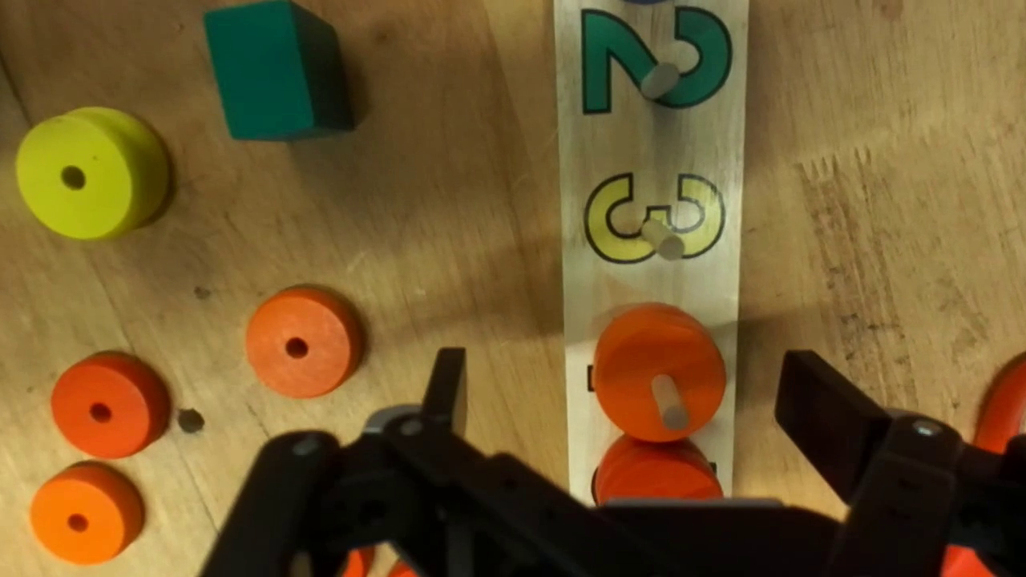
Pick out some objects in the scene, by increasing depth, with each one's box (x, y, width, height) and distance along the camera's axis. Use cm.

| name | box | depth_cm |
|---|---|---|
| green wooden block | [204, 0, 149, 140] | 15.1 |
| orange wooden cylinder | [592, 304, 134, 138] | 16.4 |
| wooden number peg board | [555, 0, 194, 502] | 16.6 |
| yellow wooden cylinder | [16, 107, 153, 133] | 17.4 |
| orange wooden cylinder | [593, 436, 130, 70] | 17.5 |
| orange wooden cylinder | [246, 287, 118, 111] | 20.0 |
| orange wooden cylinder | [30, 462, 114, 103] | 21.3 |

